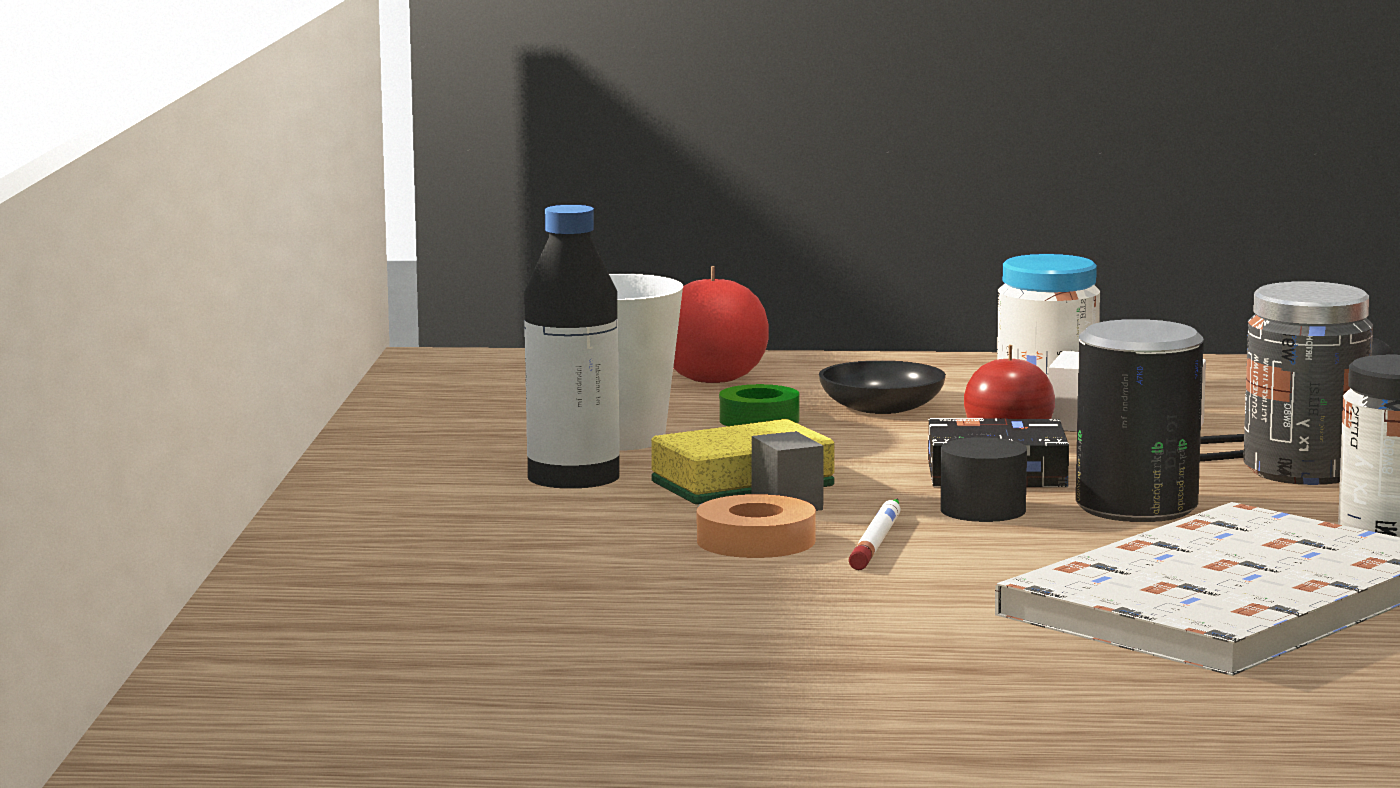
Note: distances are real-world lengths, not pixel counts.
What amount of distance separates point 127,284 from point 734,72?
1.041m

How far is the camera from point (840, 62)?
2538mm

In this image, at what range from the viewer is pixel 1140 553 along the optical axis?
1.728 meters

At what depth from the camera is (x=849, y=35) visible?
8.307 feet

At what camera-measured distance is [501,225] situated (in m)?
2.589

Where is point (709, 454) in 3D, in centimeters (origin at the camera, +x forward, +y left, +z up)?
(190.2, -0.6, -3.7)

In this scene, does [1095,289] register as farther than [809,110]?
No

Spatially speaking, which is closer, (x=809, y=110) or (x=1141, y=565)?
(x=1141, y=565)

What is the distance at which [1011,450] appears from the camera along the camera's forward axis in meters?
1.869

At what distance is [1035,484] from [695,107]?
718 millimetres

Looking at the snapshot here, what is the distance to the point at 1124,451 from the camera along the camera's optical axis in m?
1.845

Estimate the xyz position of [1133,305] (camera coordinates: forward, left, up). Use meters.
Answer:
(2.567, -0.358, 0.073)

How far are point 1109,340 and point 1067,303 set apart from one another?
272 mm

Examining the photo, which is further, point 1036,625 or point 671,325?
point 671,325

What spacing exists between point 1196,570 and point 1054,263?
477 millimetres

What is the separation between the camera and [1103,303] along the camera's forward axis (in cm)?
256.8

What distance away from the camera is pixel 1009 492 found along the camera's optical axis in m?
1.860
